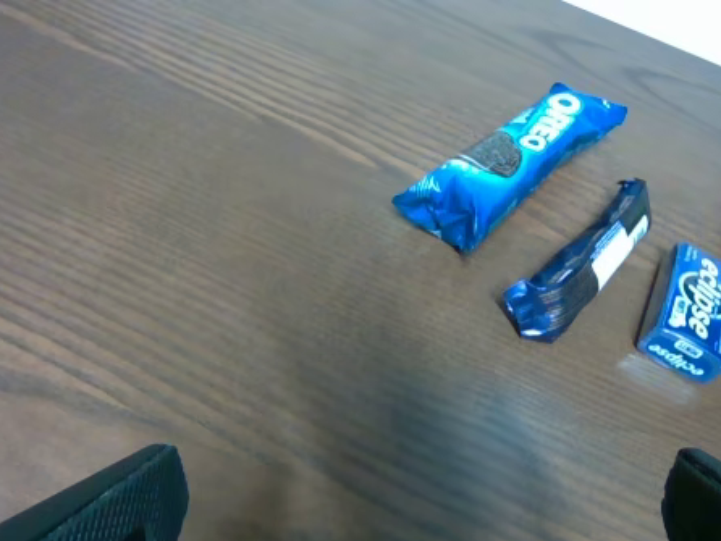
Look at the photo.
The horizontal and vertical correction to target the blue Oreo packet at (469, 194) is 2.4 cm to the right and 0.1 cm up.
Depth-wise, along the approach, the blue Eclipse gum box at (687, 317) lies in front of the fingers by 16.4 cm.
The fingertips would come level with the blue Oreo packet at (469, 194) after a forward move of 18.3 cm.
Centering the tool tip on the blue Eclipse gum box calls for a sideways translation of 13.7 cm to the right.
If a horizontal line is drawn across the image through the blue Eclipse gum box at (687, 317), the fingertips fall below it.
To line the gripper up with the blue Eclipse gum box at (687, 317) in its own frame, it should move 13.7 cm to the right and 5.8 cm down.
